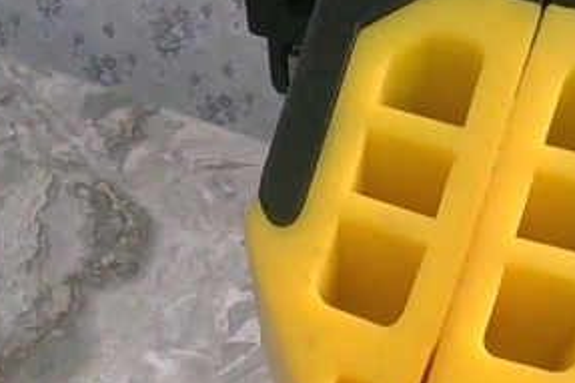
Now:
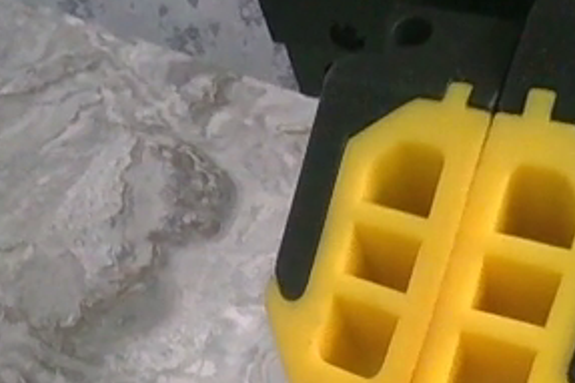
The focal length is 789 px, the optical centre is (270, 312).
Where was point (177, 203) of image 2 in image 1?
[94, 244]
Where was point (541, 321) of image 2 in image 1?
moved
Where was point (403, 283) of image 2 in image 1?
moved
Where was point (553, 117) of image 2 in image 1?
moved
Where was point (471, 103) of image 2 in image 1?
moved
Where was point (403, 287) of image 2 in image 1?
moved
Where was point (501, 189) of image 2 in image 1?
moved
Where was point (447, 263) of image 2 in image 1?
moved
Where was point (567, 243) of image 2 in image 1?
moved
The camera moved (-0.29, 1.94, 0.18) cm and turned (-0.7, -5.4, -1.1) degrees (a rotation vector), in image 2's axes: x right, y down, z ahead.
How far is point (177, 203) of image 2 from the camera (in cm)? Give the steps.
Same point in image 1: (94, 244)
Lens distortion: small
With the camera's turn undone = (94, 244) rotated by (0.7, 5.4, 1.1) degrees = (172, 233)
Shift in y = 233 - 203 = 30 px
Pixels from centre = 233 - 312 = -79 px
Depth = (focal length * move down - pixels from centre * move ahead) / shift = (789 * 1.94 - (-79) * 0.18) / 30 = (1530.66 - (-14.22)) / 30 = 1544.88 / 30 = 51.5 cm
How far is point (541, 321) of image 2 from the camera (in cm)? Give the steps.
Same point in image 1: it moved, so can't triangulate
Estimated depth ~ 11.1 cm
